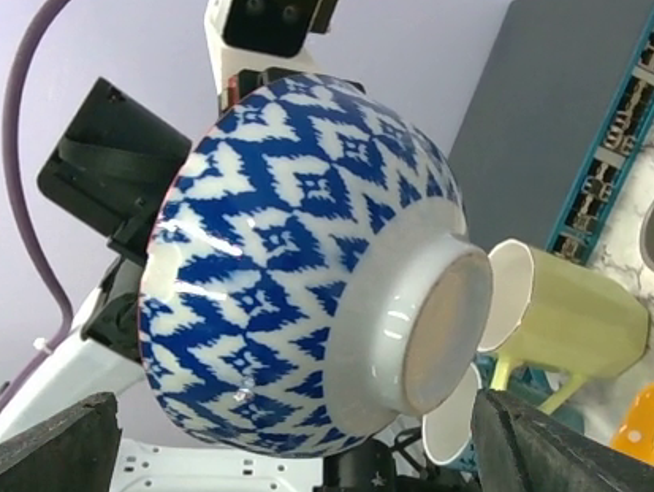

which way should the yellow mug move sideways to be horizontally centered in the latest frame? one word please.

left

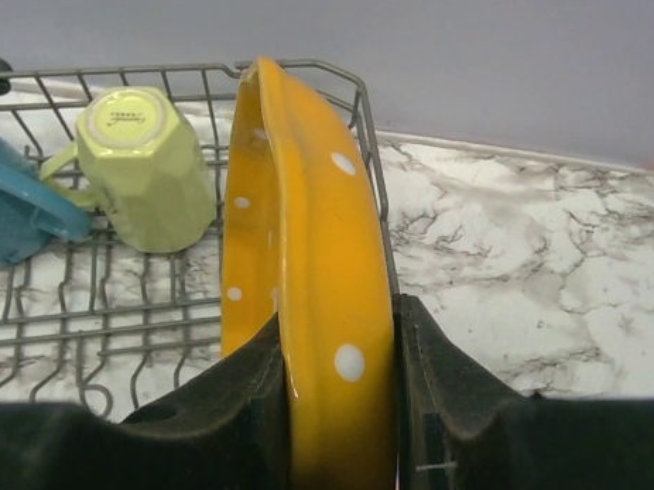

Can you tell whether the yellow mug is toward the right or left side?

left

